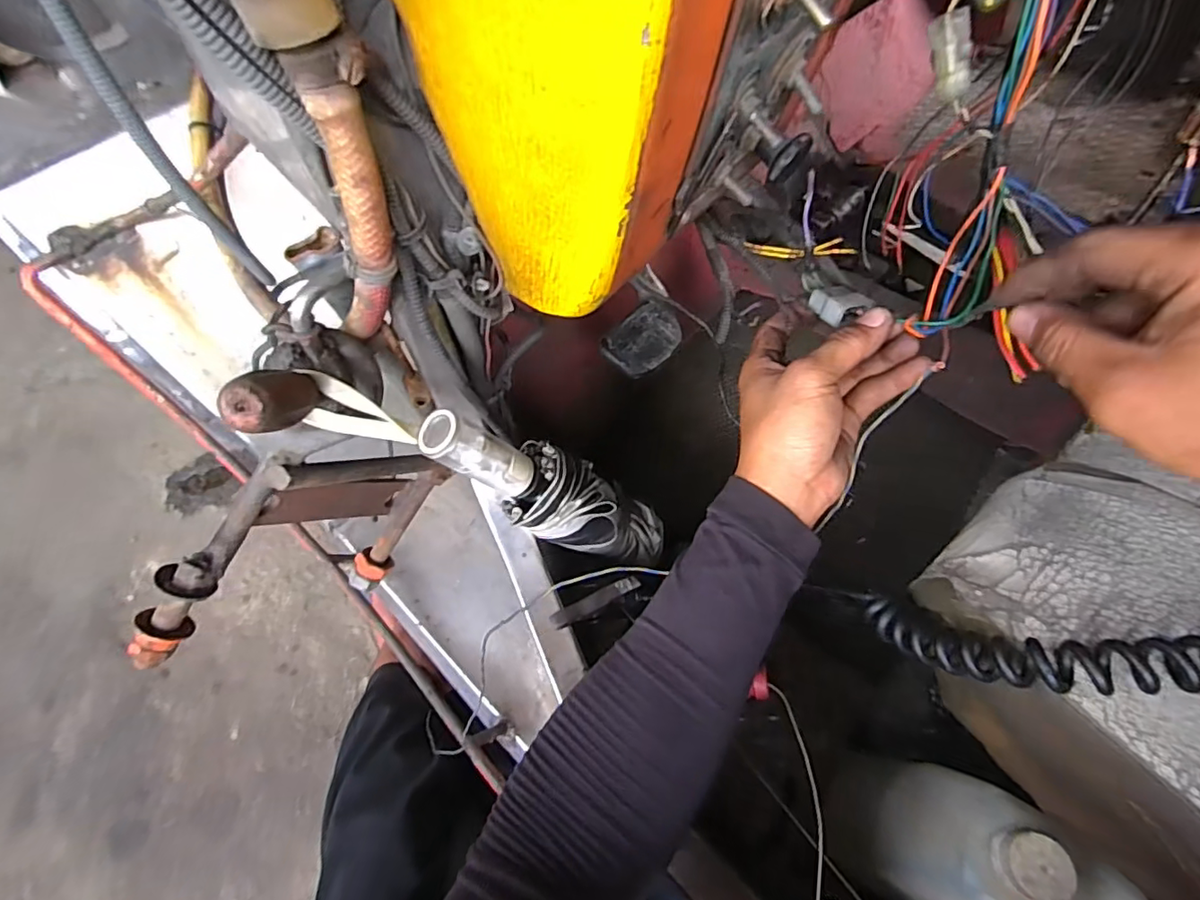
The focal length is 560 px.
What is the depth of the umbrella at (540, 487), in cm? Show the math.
Endpoints: (418, 431), (663, 549)
Actual size: about 20.6 cm
Size in the image = sqrt((663 - 418)^2 + (549 - 431)^2) = 272 px
Depth = focal length * actual size / size in the image = 560 * 20.6 / 272 = 42.4 cm
